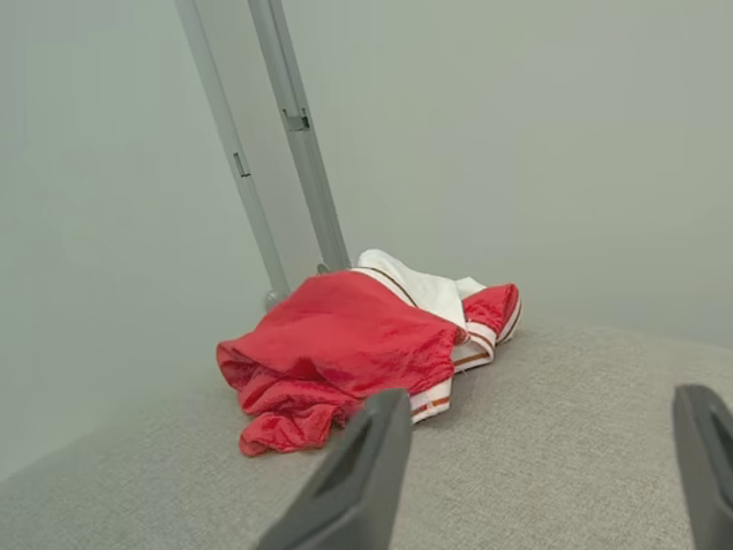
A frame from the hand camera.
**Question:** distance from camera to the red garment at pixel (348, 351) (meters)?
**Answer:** 0.412 metres.

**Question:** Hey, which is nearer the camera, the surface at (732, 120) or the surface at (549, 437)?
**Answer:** The surface at (549, 437).

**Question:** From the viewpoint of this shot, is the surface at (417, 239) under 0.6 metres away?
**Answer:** No.

